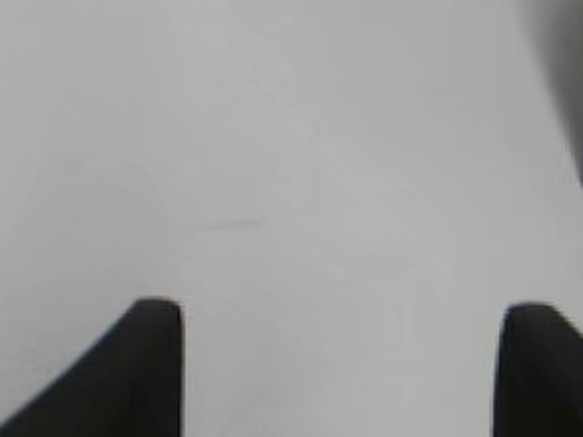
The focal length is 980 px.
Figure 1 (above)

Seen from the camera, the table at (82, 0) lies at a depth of 0.491 m.
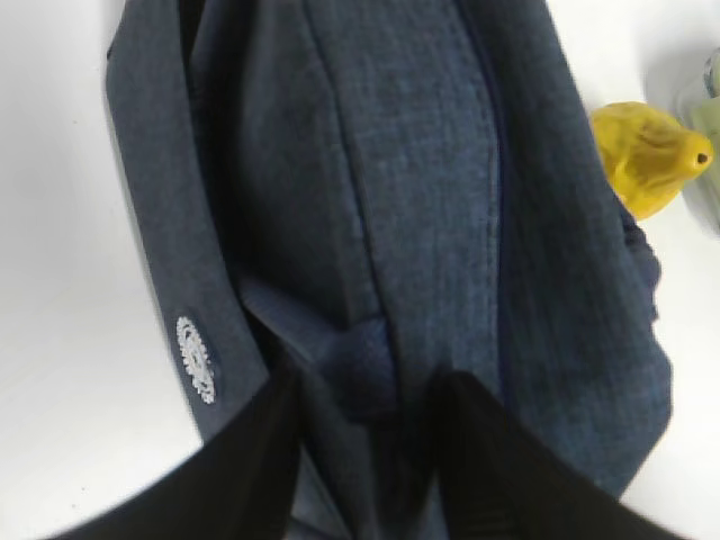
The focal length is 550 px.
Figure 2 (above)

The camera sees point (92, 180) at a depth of 0.283 m.
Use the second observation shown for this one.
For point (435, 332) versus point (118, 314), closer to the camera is point (435, 332).
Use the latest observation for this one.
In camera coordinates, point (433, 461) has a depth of 0.120 m.
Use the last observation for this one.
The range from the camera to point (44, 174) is 0.276 m.
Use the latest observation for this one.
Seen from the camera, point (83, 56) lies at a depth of 0.294 m.
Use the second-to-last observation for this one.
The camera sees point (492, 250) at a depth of 0.400 m.
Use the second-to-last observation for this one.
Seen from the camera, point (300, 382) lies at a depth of 0.371 m.
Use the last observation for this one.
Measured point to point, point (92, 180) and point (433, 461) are 0.237 m apart.
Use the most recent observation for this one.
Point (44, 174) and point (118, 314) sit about 0.078 m from each other.
